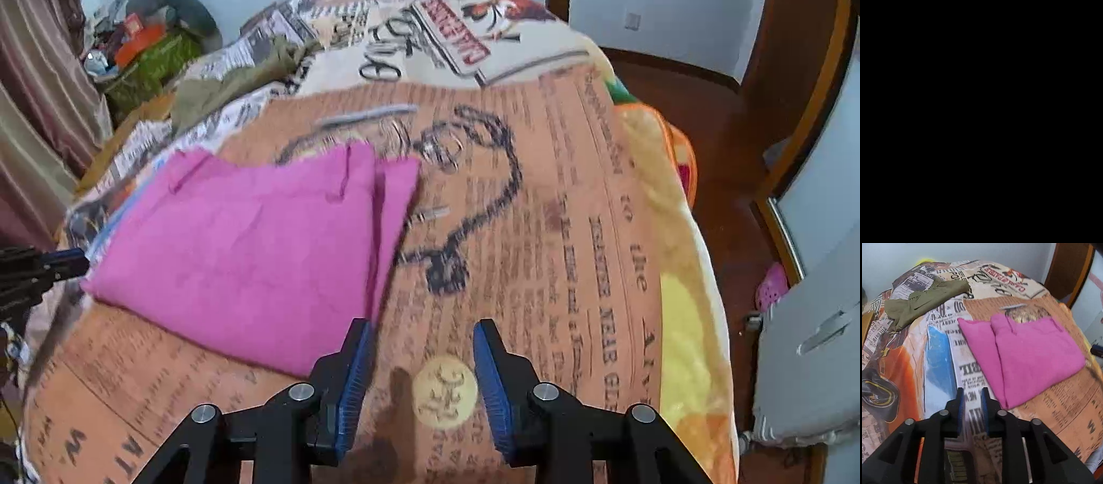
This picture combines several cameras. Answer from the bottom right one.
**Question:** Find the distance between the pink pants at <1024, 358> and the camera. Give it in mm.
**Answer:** 166 millimeters.

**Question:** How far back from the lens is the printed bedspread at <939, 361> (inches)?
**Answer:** 6.8 inches.

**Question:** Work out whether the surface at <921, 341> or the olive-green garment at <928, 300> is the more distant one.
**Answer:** The olive-green garment at <928, 300>.

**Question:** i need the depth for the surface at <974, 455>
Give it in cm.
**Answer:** 9.6 centimeters.

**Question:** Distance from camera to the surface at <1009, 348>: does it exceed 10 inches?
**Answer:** No.

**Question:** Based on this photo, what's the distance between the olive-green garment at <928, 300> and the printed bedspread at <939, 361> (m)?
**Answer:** 0.252 meters.

